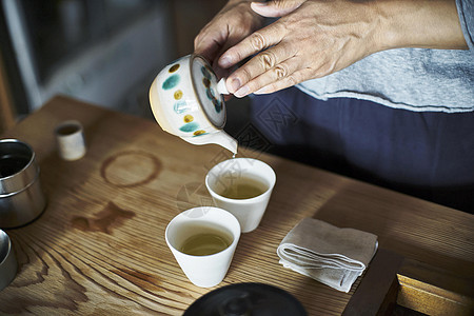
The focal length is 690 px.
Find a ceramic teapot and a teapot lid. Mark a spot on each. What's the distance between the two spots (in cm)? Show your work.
Ceramic teapot: at (191, 102), depth ≈ 75.2 cm
Teapot lid: at (208, 91), depth ≈ 77.1 cm
Offset across the image ≈ 2.3 cm
Depth offset = 77.1 - 75.2 = 1.9 cm
Total distance = sqrt(offset across the image^2 + depth offset^2) = sqrt(2.3^2 + 1.9^2) = 3.0 cm
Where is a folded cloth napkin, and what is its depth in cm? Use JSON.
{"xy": [328, 252], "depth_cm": 80.2}
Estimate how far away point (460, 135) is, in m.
0.949
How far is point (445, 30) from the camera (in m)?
0.806
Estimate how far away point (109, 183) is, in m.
0.937
